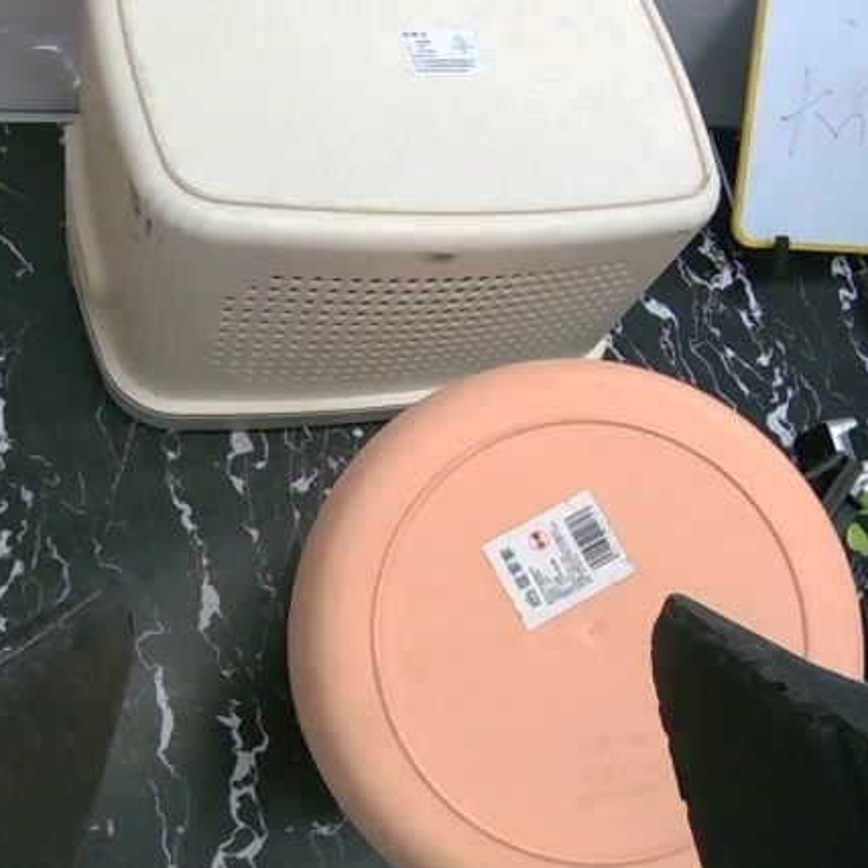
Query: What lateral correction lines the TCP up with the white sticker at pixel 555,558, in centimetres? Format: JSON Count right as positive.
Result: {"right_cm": 5.4}
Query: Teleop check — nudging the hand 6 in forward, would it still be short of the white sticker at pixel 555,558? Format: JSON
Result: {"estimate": false}
